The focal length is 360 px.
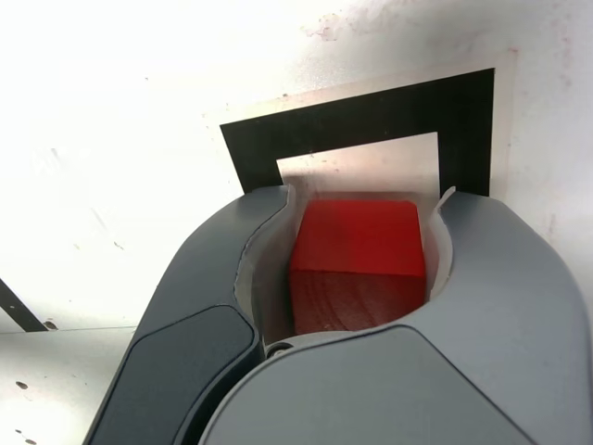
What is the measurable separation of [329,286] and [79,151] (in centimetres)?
12.5

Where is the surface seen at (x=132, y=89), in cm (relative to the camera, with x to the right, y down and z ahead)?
(-6.2, -5.1, 13.8)

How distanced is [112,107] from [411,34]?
11.4 centimetres

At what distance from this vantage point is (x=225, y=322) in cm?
7.2

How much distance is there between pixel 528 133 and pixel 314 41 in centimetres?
8.1

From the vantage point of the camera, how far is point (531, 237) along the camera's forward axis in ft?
0.273

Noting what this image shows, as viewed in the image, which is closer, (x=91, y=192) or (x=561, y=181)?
(x=561, y=181)

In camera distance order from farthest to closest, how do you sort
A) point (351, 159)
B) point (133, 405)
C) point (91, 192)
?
point (91, 192) → point (351, 159) → point (133, 405)

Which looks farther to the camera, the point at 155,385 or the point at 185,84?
the point at 185,84

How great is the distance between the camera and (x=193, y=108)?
13.8 cm

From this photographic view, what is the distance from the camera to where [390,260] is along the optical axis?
0.364 ft

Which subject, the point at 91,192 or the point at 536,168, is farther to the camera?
the point at 91,192

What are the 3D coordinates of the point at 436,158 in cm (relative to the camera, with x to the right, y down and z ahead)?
(5.4, -2.4, 13.5)

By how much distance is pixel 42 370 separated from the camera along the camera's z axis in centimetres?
27.3

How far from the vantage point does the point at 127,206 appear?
0.559 ft

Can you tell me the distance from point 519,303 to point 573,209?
0.101 metres

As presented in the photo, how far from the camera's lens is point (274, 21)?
0.118 metres

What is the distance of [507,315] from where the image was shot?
0.064m

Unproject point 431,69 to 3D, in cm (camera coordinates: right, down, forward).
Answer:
(4.6, -5.1, 11.9)

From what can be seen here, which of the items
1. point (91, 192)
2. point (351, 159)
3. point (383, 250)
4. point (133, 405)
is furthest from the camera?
point (91, 192)

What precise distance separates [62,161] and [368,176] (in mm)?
135

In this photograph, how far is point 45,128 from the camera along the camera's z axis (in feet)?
0.501

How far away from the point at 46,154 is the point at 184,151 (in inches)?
2.61
